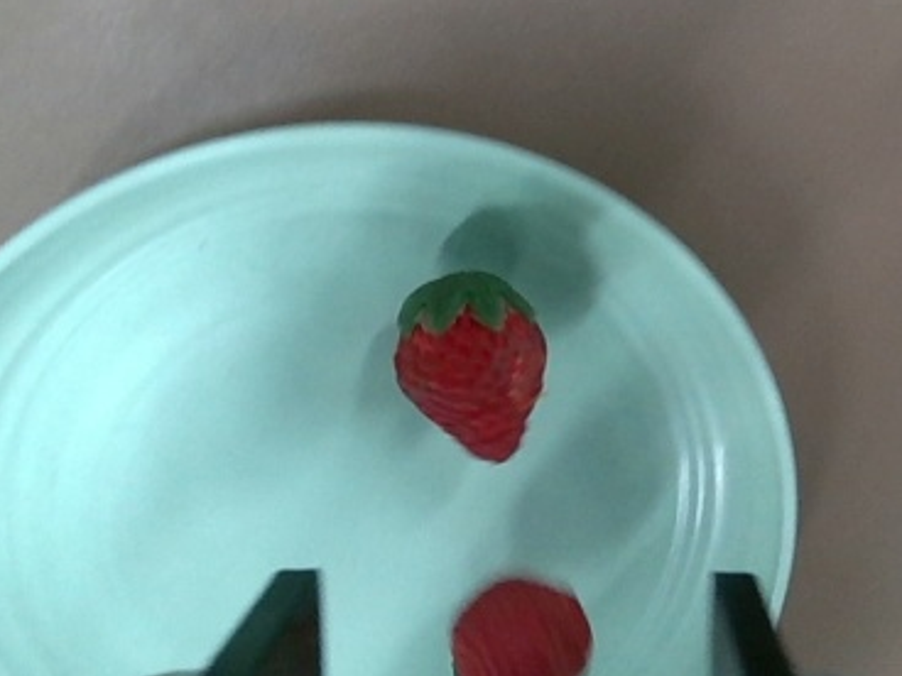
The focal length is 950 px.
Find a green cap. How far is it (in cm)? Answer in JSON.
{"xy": [469, 300], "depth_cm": 18.8}
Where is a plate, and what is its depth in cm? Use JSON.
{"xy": [55, 442], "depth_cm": 20.1}
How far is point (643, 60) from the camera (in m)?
0.213
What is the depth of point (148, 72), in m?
0.194
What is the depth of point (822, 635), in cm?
26.4
